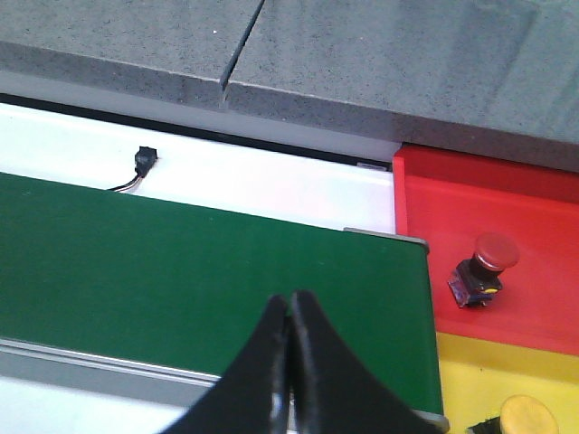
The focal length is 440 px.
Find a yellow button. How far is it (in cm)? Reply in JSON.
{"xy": [526, 415], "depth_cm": 29.8}
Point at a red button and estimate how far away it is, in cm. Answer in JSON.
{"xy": [495, 249], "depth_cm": 39.8}
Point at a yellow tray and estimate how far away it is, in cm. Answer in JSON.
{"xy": [483, 372], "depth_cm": 39.7}
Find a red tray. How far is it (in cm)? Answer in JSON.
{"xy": [455, 196], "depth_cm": 55.4}
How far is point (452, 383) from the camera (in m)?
0.39
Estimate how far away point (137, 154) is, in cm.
52.7
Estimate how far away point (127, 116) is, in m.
0.58
